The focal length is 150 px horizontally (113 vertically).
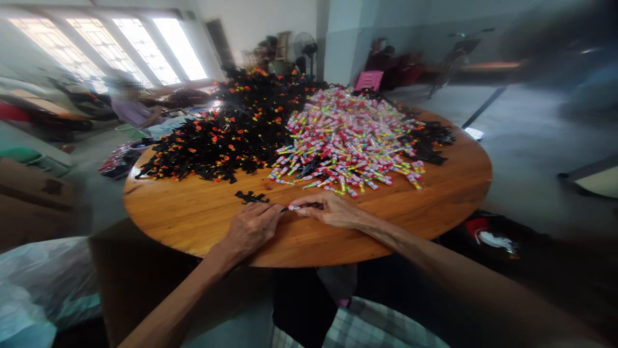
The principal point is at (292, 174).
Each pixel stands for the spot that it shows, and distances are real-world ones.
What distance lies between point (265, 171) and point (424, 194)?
0.40 metres

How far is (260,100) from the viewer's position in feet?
1.44

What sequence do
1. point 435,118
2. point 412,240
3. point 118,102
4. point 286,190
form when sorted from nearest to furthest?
point 412,240, point 286,190, point 435,118, point 118,102

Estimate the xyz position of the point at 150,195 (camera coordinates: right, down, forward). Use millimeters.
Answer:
(-404, 81, 429)

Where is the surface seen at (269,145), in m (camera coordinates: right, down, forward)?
(-0.068, -0.110, 0.449)

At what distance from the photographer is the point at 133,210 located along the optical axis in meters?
0.40

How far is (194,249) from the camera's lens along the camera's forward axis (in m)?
0.29

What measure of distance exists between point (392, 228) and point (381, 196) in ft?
0.43

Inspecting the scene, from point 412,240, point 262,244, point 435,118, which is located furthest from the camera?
point 435,118

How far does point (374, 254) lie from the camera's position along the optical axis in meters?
0.25

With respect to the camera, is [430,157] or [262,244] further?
[430,157]

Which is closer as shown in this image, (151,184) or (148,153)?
(151,184)

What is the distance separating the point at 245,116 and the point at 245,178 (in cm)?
22.8

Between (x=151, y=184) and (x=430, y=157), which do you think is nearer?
(x=430, y=157)

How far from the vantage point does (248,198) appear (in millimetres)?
373

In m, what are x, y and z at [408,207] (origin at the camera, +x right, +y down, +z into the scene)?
(0.242, 0.094, 0.314)

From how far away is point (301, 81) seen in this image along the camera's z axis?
537mm

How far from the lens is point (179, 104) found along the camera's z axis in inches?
85.68

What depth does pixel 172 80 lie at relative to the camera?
5.30 m

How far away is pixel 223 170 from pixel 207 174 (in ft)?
0.16

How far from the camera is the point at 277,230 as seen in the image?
308mm

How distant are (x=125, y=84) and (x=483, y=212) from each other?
2.95 m

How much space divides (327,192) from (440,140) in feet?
1.63
